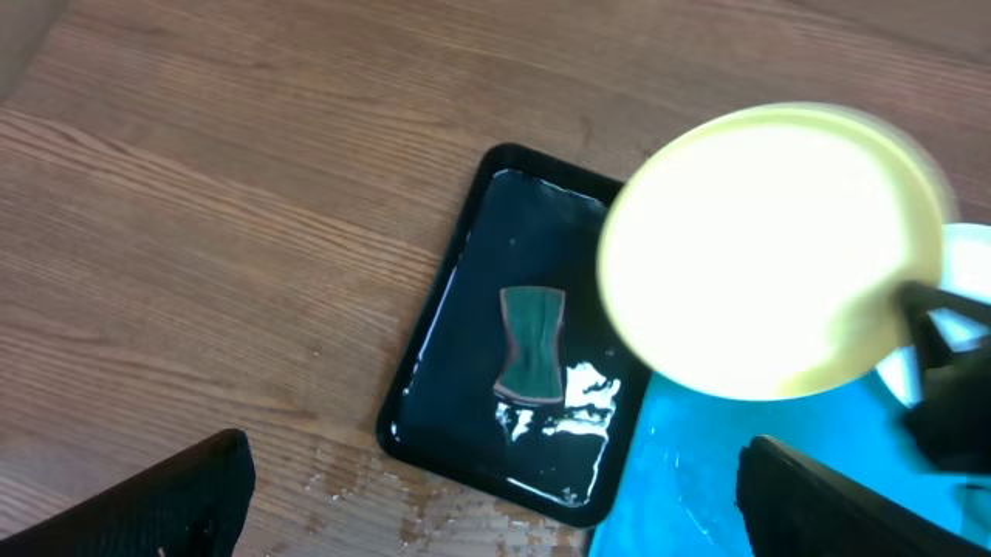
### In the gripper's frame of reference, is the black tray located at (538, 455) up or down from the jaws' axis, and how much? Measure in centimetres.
down 23.4 cm

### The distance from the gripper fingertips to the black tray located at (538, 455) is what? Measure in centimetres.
33.0 cm

